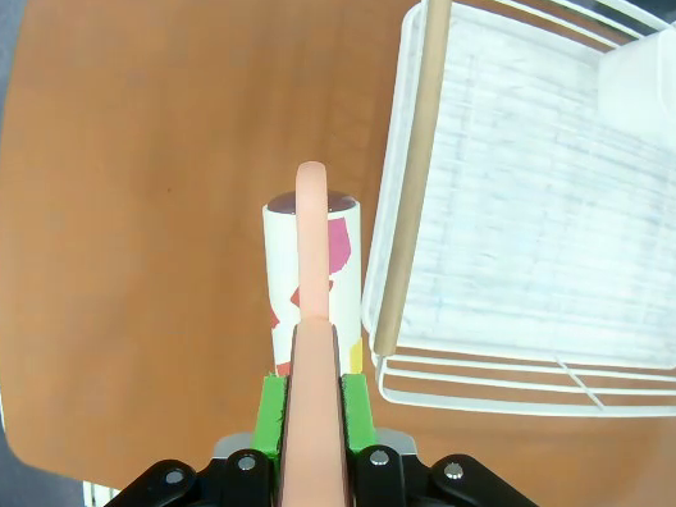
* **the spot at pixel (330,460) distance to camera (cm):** 11
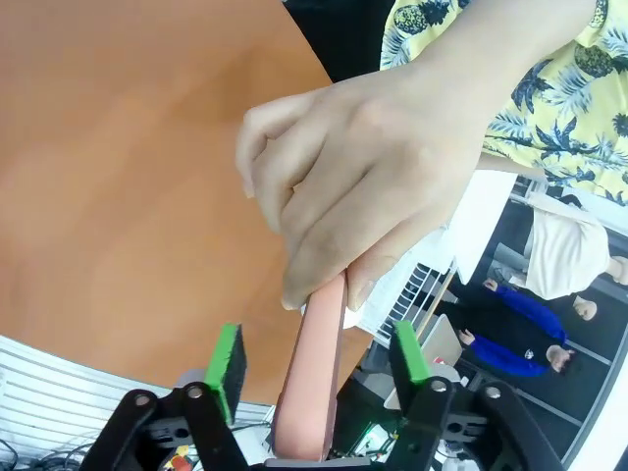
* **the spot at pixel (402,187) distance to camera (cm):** 17
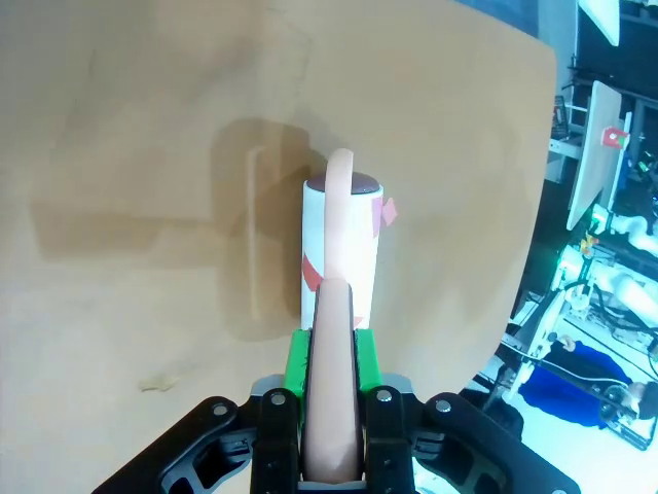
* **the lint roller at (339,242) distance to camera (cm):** 16
